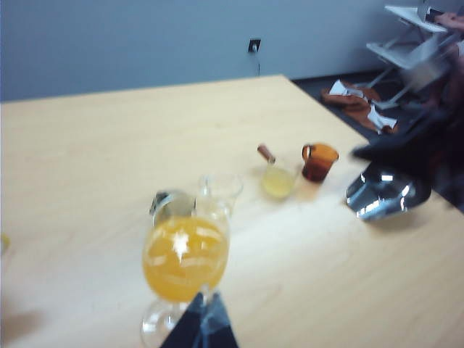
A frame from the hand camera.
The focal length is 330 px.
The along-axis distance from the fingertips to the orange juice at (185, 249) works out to 148 millimeters.
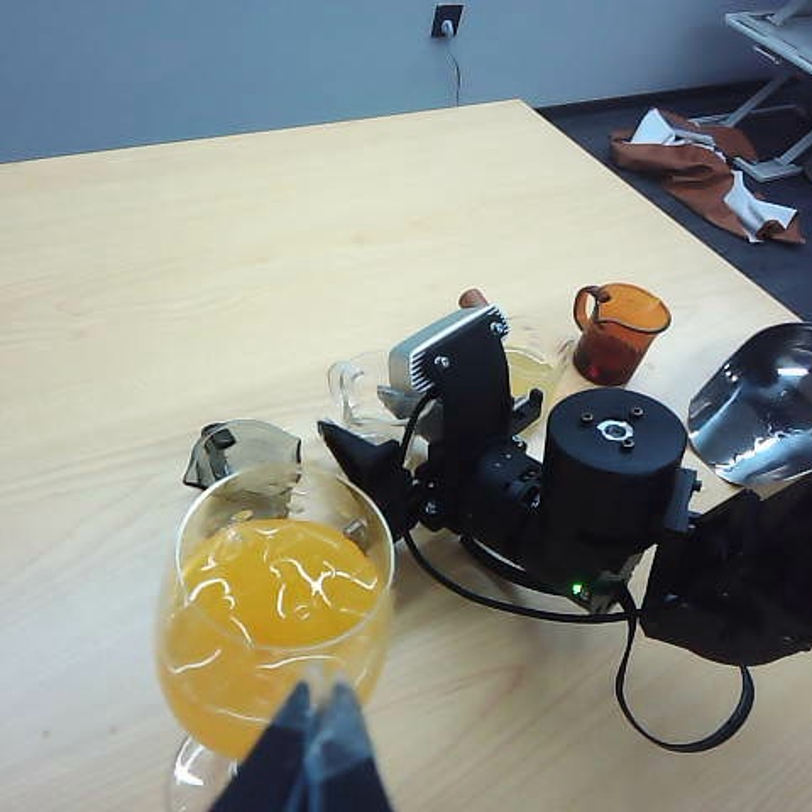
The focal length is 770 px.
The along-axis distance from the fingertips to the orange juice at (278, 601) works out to 122 millimeters.
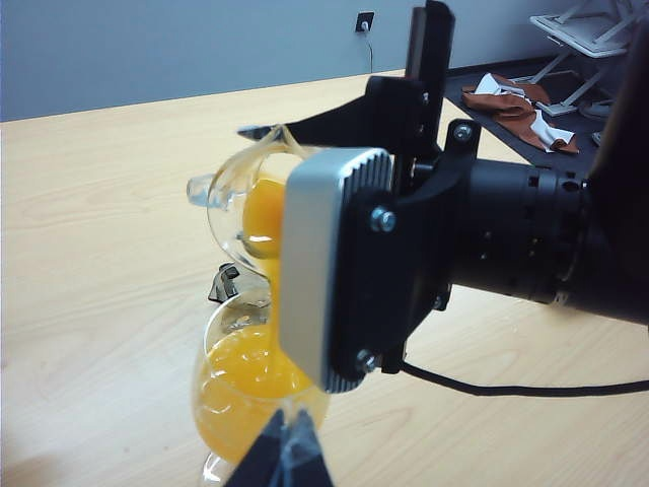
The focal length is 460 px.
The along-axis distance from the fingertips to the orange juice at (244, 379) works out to 110 millimeters.
